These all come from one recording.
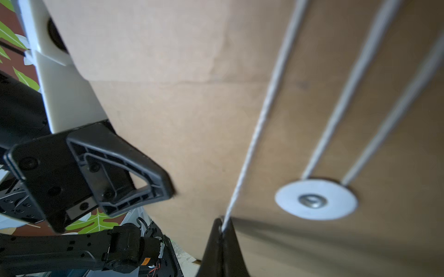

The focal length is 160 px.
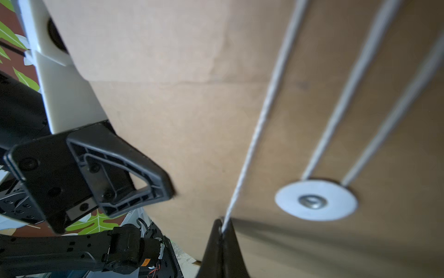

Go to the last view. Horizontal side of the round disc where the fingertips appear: left
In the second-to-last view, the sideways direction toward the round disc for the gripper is right.
